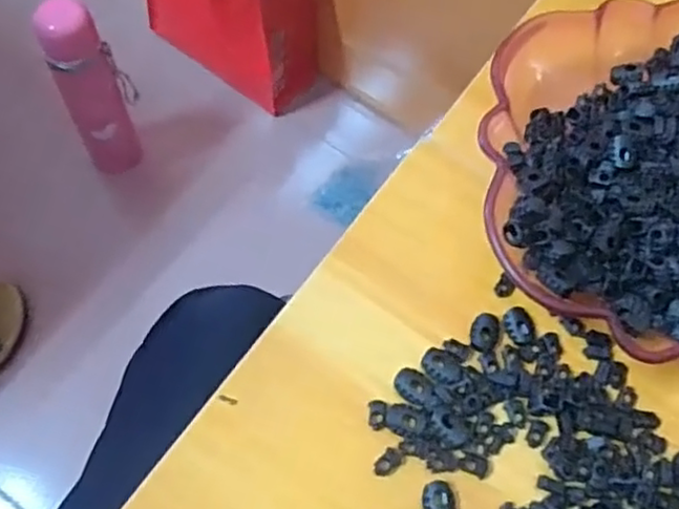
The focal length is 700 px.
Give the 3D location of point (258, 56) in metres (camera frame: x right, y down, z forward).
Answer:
(-0.110, -0.273, 0.956)

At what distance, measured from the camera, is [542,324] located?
41.6 centimetres

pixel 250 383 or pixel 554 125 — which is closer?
pixel 250 383

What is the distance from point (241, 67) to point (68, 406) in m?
0.502

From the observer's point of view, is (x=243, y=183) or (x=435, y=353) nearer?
(x=435, y=353)

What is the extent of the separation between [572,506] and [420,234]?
17.6 centimetres

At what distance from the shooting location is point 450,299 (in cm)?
43.1

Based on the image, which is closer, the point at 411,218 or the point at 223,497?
the point at 223,497

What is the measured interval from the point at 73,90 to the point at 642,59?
2.020 feet

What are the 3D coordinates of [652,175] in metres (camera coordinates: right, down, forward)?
(0.194, -0.049, 0.426)

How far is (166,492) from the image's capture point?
0.373 metres

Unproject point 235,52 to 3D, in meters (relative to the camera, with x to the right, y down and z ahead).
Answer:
(-0.146, -0.285, 0.982)

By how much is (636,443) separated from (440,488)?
0.114 meters

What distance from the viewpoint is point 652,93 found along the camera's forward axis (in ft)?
1.479

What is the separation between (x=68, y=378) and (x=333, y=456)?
0.614 metres

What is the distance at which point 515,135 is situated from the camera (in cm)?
43.1

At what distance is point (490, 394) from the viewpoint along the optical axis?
0.398 metres

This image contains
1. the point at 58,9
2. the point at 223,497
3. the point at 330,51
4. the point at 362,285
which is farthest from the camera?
the point at 330,51

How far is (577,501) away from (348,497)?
12.2 cm

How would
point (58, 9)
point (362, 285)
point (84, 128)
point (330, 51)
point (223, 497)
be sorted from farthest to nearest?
1. point (330, 51)
2. point (84, 128)
3. point (58, 9)
4. point (362, 285)
5. point (223, 497)

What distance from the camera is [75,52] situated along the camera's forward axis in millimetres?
771

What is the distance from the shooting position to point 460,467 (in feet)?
1.262

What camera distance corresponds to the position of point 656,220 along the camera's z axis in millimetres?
406
